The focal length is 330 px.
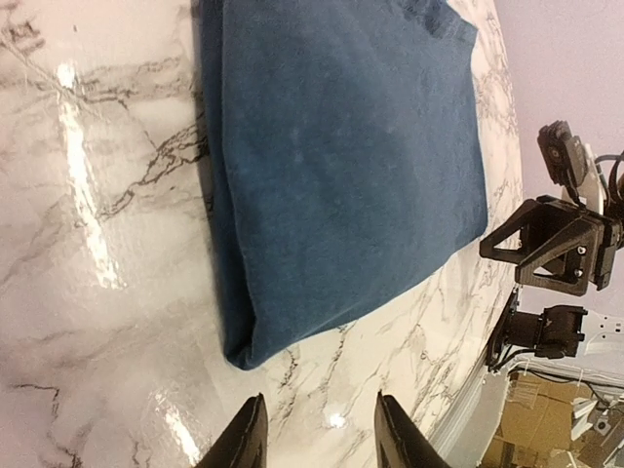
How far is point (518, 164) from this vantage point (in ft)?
1.70

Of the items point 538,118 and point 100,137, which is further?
point 538,118

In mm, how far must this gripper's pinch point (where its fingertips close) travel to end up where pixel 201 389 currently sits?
48

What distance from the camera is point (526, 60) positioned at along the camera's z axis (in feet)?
1.62

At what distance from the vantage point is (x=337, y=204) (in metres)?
0.12

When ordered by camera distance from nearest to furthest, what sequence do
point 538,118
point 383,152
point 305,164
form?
point 305,164 < point 383,152 < point 538,118

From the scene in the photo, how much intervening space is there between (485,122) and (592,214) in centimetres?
17.9

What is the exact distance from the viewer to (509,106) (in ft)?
1.53

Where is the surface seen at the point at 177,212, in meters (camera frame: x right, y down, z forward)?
(-0.046, -0.009, 0.101)

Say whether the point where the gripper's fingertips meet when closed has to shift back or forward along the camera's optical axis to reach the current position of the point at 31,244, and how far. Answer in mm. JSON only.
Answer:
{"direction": "back", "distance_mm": 26}

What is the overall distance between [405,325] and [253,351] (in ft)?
0.45

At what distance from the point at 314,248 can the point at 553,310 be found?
52.9 centimetres

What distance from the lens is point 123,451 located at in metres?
0.09

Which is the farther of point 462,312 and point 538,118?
point 538,118

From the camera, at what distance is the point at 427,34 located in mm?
193

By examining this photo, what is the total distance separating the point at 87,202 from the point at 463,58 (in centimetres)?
28.9

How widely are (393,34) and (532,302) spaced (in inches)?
28.76

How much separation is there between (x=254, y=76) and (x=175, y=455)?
0.14m

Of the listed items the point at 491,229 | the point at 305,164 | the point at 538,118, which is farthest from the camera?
the point at 538,118

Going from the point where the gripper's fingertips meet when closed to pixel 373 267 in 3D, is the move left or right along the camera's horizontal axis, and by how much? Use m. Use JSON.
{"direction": "right", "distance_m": 0.023}

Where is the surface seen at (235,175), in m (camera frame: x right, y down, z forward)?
(-0.026, -0.020, 0.099)

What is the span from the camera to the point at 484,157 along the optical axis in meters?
0.34

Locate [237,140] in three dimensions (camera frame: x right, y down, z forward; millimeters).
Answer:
(-25, -31, 97)

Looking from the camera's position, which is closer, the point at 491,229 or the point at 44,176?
the point at 44,176

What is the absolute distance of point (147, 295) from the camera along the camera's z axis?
95 mm

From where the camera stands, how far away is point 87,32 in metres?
0.07

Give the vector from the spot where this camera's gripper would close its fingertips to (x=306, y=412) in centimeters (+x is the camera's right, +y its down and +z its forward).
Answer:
(-0.7, 3.5, 6.0)
